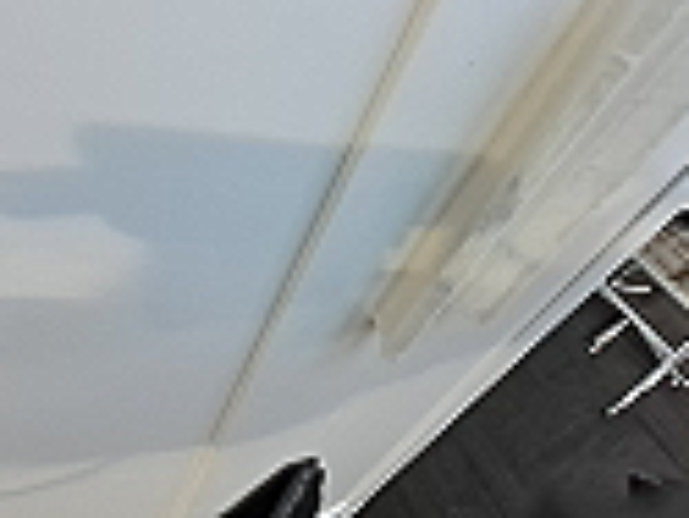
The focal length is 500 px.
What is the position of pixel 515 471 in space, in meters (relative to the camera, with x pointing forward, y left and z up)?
(1.353, -0.486, -0.603)

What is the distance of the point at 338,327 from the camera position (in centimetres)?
30.0

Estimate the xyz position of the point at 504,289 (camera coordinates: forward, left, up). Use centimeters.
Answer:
(31.2, -10.3, -2.0)

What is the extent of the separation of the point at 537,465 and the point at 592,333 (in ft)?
2.631

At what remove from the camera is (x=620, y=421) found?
164.9cm

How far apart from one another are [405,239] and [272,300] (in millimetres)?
75

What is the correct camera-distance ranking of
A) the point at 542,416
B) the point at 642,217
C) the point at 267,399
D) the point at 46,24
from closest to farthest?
the point at 46,24 → the point at 267,399 → the point at 642,217 → the point at 542,416

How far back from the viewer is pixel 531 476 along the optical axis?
1.360 metres

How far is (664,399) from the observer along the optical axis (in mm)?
1838

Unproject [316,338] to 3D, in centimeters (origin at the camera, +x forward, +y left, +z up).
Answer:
(29.6, 1.6, -4.8)

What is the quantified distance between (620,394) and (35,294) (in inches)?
79.37

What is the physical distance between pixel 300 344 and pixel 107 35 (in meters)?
0.204

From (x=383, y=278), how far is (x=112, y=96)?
174 millimetres

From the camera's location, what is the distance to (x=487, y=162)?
0.224 m

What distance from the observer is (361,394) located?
43.5 cm

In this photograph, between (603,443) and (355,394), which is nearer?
(355,394)

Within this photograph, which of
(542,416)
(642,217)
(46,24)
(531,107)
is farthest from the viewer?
(542,416)

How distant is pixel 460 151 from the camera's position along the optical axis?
220mm

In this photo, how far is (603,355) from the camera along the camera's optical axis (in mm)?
1891

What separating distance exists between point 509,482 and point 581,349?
767 mm

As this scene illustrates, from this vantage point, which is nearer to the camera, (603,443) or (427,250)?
(427,250)

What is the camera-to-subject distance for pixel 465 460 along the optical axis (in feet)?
4.339

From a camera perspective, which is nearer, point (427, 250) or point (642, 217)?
point (427, 250)
